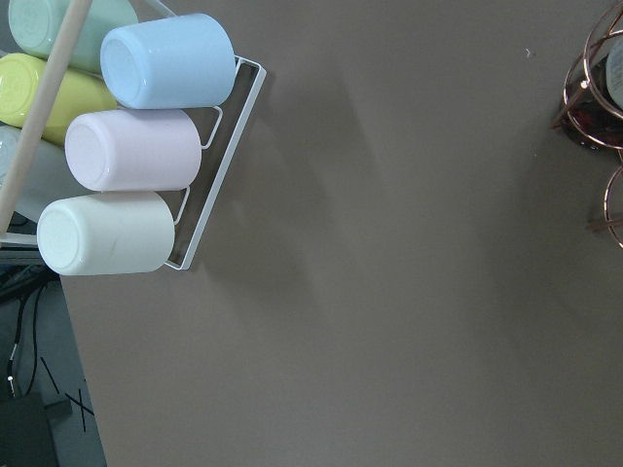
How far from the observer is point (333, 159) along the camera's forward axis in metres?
0.44

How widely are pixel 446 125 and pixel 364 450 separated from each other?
307 mm

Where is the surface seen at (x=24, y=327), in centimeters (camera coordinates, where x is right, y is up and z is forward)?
(-94.5, -30.1, 148.5)

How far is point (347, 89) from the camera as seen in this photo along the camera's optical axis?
0.44 meters

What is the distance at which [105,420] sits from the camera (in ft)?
1.65

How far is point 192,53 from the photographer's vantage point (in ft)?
1.14

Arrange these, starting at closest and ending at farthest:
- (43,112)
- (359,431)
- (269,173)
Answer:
(43,112) → (359,431) → (269,173)

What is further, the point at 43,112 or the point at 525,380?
the point at 525,380

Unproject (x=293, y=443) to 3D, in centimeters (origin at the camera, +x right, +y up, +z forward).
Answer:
(-1.8, -20.0, 43.7)

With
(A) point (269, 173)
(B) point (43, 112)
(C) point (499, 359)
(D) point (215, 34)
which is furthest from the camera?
(A) point (269, 173)

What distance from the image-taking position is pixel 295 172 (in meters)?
0.45

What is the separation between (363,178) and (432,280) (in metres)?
0.11

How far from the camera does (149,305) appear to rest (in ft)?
1.62

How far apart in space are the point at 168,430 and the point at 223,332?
12.4 cm

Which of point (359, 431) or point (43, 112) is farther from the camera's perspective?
point (359, 431)

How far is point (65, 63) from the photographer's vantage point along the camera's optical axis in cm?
33.7

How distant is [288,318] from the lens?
0.45 meters

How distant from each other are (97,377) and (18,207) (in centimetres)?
22.1

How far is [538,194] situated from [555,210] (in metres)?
0.02

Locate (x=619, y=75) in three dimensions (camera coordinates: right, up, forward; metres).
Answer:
(0.175, 0.092, 0.256)

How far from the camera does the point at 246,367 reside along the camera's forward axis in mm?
456

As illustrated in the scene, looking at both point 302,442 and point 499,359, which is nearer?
point 499,359

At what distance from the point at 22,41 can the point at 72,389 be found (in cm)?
133.6
